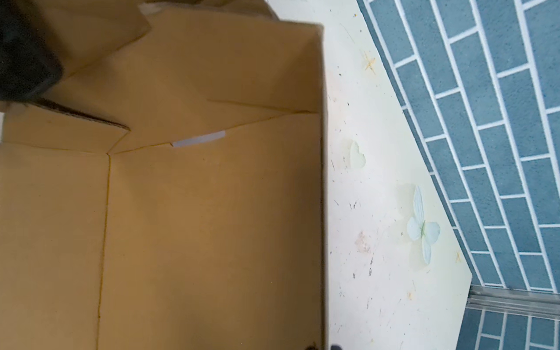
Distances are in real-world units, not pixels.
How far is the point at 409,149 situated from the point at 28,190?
17.60 inches

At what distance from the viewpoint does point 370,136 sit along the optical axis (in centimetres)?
39.5

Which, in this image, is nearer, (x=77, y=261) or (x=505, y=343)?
(x=77, y=261)

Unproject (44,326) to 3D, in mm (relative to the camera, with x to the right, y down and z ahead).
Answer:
(-123, 76, 172)

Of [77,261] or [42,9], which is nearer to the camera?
[42,9]

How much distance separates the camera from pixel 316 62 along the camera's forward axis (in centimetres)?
9.3

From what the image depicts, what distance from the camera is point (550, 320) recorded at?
1.560 feet

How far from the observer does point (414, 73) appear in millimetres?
429

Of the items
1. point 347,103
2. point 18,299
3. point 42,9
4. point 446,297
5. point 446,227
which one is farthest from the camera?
point 446,227

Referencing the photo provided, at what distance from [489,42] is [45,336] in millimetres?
485

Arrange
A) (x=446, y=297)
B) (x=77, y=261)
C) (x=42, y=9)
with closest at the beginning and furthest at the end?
(x=42, y=9) < (x=77, y=261) < (x=446, y=297)

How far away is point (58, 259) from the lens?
0.182 meters

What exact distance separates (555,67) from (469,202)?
9.32 inches

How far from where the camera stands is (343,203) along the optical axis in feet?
1.125

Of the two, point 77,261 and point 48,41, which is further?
point 77,261

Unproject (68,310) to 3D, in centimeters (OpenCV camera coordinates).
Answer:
(-11.7, 7.2, 18.1)

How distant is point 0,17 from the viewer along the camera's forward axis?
7.7cm

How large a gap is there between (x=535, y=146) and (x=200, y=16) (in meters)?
0.475

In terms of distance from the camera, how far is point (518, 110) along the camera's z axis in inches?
14.40

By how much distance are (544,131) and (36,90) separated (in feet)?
1.639

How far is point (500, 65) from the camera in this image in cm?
35.3

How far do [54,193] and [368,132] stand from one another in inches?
12.92

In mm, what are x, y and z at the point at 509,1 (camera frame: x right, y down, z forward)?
(262, -185, 317)
